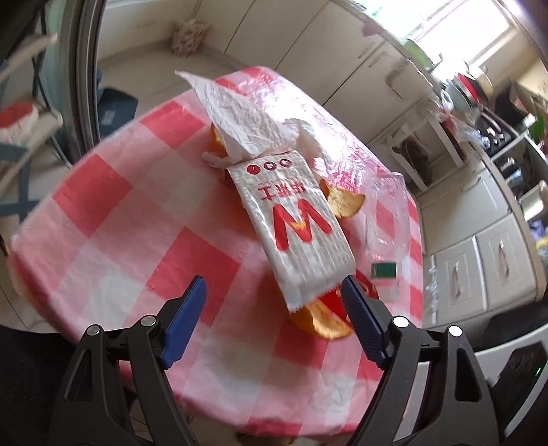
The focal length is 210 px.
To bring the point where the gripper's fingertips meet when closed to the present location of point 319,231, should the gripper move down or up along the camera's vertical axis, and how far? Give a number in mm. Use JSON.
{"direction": "up", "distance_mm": 29}

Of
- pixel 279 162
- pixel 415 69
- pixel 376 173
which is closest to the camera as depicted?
pixel 279 162

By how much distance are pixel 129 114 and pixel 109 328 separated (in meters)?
0.841

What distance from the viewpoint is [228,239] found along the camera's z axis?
0.546ft

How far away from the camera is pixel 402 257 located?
21.6 cm

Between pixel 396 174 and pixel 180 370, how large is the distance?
11.50 inches

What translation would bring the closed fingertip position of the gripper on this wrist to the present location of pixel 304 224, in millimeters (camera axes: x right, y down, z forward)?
(22, -34, 15)

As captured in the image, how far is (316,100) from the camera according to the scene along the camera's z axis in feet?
3.593

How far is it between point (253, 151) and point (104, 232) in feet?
0.428

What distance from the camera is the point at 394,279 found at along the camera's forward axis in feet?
0.657

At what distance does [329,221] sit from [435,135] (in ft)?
4.145

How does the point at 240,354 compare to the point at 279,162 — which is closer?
the point at 240,354

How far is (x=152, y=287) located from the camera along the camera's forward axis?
0.393 ft

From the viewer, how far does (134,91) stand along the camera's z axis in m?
0.666

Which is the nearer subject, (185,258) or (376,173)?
(185,258)

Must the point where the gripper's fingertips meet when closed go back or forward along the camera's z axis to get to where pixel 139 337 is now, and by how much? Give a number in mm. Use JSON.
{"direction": "back", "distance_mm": 73}

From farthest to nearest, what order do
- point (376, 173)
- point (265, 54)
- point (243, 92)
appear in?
1. point (265, 54)
2. point (376, 173)
3. point (243, 92)

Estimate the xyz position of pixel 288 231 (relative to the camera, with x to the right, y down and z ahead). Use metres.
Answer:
(0.010, 0.005, 0.140)

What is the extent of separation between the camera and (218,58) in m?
1.056

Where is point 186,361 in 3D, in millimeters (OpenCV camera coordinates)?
(-57, 91, 109)

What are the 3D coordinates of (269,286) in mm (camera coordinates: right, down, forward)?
(-3, 52, 167)

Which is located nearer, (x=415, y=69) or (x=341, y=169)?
(x=341, y=169)

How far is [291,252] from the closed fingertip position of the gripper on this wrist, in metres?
0.020

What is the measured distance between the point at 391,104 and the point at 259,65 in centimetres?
81.3

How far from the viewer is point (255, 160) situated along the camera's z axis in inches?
6.39

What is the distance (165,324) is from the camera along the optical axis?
0.070m

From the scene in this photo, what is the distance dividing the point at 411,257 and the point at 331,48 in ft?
3.669
